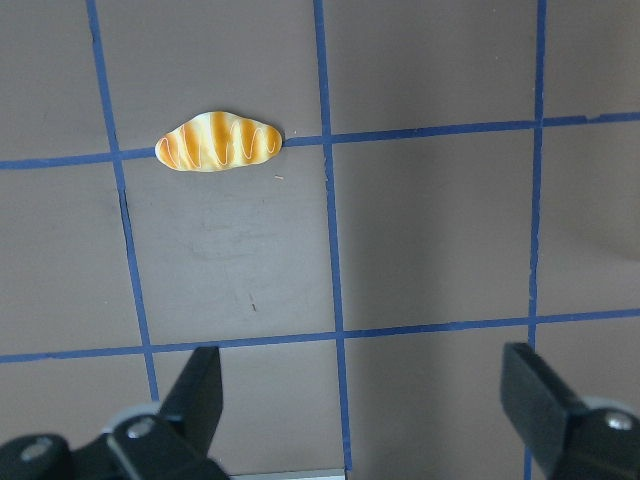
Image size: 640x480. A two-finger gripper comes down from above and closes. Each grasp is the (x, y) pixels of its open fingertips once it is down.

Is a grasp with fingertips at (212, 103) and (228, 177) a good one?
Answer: Yes

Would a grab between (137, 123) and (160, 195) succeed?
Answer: No

